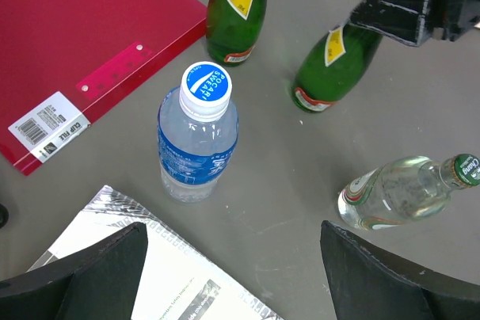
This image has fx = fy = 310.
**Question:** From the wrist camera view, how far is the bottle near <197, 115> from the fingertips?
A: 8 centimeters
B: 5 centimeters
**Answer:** A

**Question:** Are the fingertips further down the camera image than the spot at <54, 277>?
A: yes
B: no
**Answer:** B

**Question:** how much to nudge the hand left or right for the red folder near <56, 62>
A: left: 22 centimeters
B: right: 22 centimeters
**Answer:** A

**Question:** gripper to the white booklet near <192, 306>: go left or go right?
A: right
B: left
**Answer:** B

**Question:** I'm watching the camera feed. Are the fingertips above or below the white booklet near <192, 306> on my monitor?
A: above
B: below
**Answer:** A

